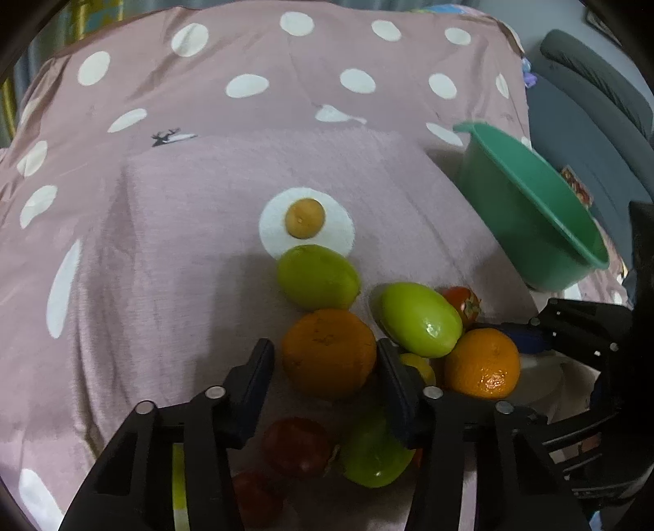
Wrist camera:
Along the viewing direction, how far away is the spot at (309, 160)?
Looks like 7.7 inches.
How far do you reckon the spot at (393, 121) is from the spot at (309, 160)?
Somewhere around 8.3 inches.
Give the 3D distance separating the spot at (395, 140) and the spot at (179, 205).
The distance is about 8.1 inches.
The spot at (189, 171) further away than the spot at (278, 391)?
yes
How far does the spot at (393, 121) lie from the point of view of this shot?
Its depth is about 12.3 inches.
